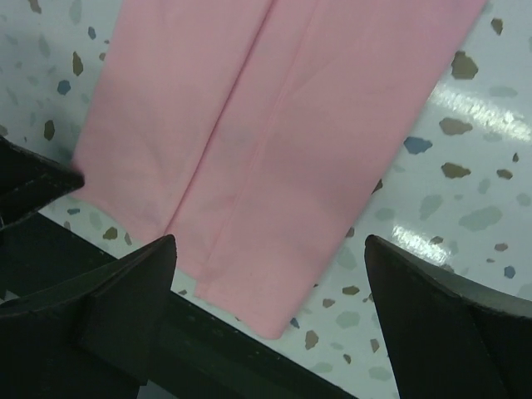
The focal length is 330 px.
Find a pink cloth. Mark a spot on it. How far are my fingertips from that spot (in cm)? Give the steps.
Where the fingertips would meet: at (269, 244), depth ≈ 14.9 cm
Pink cloth: at (248, 122), depth ≈ 25.9 cm
Forward = object depth - fingertip depth = 25.9 - 14.9 = 11.0 cm
Right of the fingertips ≈ -1.8 cm
Down from the fingertips ≈ -8.3 cm
Distance = √(forward² + right² + down²) = √(11.0² + (-1.8)² + (-8.3)²) = 13.9 cm
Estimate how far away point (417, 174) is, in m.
0.237
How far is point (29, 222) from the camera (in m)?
0.343
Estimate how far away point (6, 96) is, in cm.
31.2
